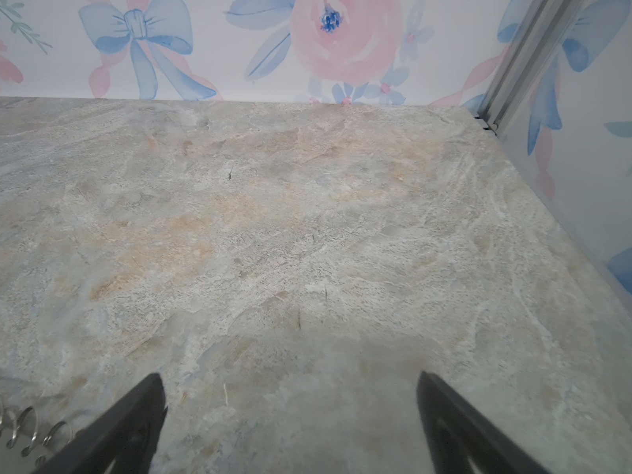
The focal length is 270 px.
Prompt: What's the camera's distance to the surface at (356, 338) in inches? A rough figure will do.
Response: Approx. 7 inches.

Prompt: between the surface at (345, 187) and the surface at (481, 385) which is further from camera
Response: The surface at (345, 187).

Prompt: How far does the camera sit from the surface at (431, 272) in inches? A rough figure will do.
Response: Approx. 9 inches.

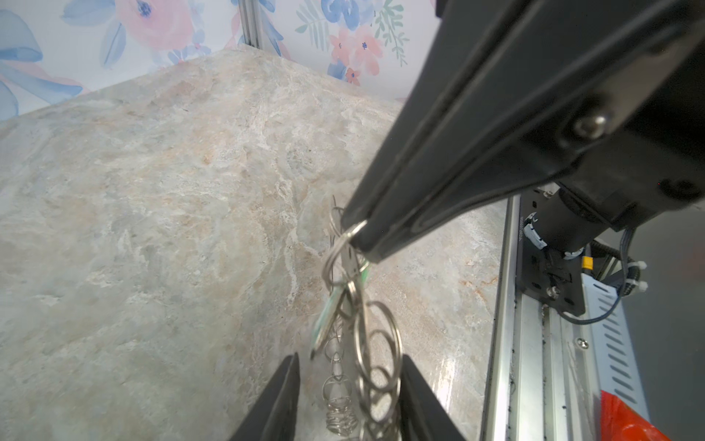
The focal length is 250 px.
Prompt: What's the camera's distance to the surface at (393, 67) in inches? A rough figure will do.
Response: Approx. 22 inches.

Prompt: between the surface at (270, 96) and the surface at (133, 352) which is further from camera
Response: The surface at (270, 96).

Prompt: How far does the camera sit from the surface at (437, 317) in inches? A rough figure will do.
Response: Approx. 10 inches.

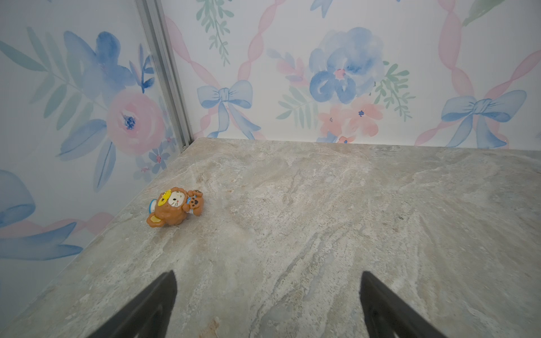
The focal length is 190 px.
Prompt: What's the camera's distance to the surface at (246, 108) in inches? A rough figure will do.
Response: Approx. 19 inches.

Prompt: between the surface at (42, 253) and the surface at (298, 83) which is further from camera
Response: The surface at (298, 83).

Prompt: How far does the camera sit from the surface at (377, 266) in inches? A rough figure will do.
Response: Approx. 8 inches.

